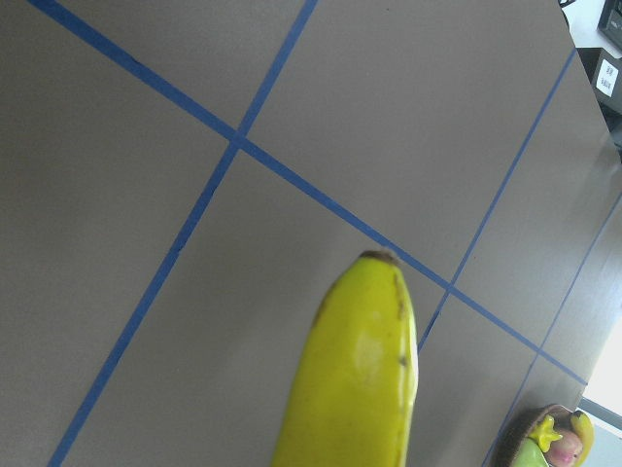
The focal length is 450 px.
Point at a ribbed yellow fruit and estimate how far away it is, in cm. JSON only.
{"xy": [348, 411], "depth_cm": 12.2}
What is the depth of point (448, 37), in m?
0.49
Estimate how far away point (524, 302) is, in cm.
78.2
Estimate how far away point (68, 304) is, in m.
0.33
